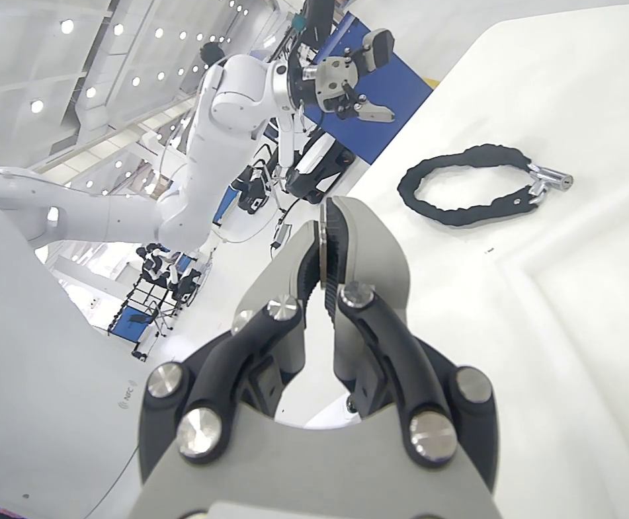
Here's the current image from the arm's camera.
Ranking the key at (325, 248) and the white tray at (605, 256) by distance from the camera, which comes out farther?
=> The farther one is the white tray.
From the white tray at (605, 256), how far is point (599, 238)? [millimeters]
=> roughly 21 millimeters
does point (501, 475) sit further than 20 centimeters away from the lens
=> yep
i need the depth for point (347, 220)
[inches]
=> It's 4.3 inches away.
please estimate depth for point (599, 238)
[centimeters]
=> Roughly 29.6 centimeters.
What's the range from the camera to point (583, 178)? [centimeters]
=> About 33.5 centimeters from the camera.
